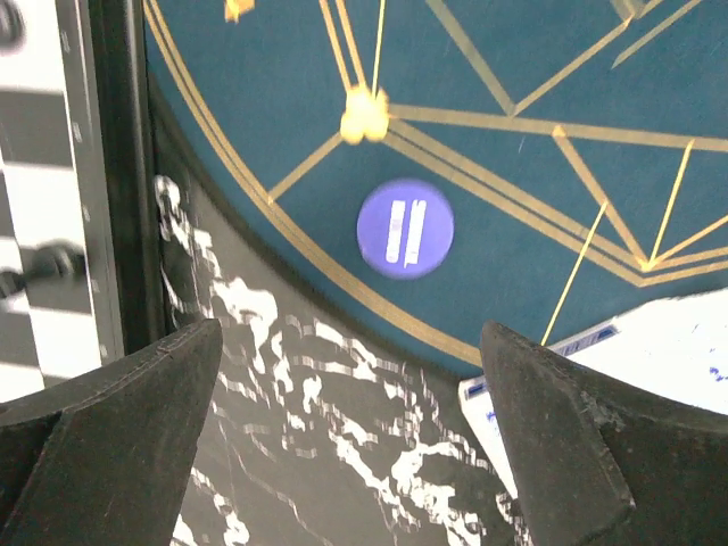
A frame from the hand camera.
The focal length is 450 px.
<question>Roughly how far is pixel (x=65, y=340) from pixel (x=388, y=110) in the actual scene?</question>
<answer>approximately 200 mm</answer>
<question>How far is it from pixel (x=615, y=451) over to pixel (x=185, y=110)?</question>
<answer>approximately 225 mm</answer>
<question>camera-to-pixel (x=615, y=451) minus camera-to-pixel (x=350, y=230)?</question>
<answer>approximately -157 mm</answer>
